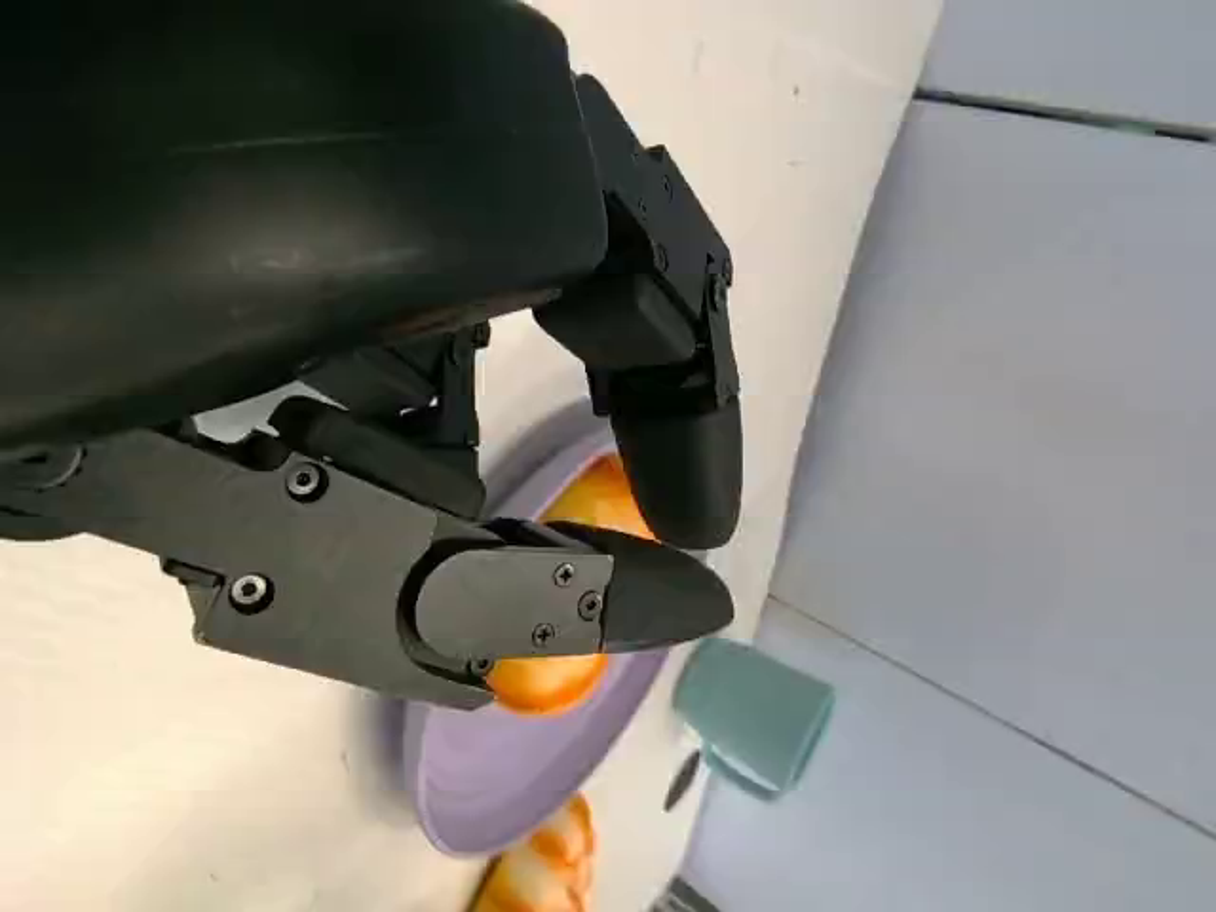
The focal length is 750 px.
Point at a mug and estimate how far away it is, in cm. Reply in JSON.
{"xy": [759, 715], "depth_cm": 49.7}
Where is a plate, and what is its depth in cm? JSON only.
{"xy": [487, 797], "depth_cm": 33.1}
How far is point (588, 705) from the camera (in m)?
0.39
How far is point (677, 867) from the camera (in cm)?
77.2
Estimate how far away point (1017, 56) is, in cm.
44.6
